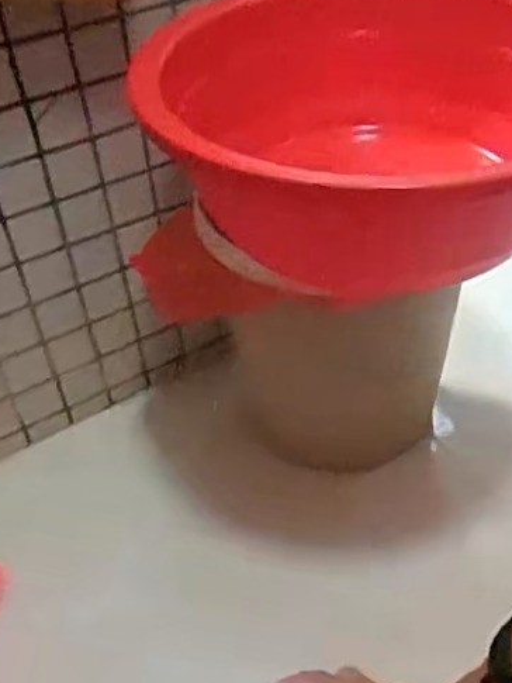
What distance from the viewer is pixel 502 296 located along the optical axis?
3.494 feet

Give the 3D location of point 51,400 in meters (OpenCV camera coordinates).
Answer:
(-0.228, 0.066, 0.905)

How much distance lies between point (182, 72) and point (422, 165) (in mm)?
237

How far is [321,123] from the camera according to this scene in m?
0.79

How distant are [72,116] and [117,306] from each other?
0.21 meters

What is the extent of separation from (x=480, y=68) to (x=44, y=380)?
54.6 cm

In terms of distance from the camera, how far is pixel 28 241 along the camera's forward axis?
30.46 inches

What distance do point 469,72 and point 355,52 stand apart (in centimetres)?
10.5

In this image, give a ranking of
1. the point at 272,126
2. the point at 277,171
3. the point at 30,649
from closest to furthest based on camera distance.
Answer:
the point at 277,171 → the point at 30,649 → the point at 272,126

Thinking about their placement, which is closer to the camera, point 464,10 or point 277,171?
point 277,171

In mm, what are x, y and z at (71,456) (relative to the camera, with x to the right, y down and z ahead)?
(-196, 123, 854)

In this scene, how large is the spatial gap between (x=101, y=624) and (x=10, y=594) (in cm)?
9.4

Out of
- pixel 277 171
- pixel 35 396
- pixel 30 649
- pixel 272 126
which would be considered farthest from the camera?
pixel 35 396

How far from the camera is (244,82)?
0.78 m

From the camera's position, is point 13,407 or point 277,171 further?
point 13,407

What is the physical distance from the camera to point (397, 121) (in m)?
0.76

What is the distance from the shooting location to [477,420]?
0.88 m

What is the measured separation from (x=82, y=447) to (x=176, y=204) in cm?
28.0

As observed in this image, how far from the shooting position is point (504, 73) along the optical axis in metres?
0.71

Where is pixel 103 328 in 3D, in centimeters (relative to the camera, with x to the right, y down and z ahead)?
(-16.7, -1.4, 88.8)

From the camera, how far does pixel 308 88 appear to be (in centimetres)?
76.1

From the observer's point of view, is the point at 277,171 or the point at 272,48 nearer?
the point at 277,171

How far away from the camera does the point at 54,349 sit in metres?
0.87
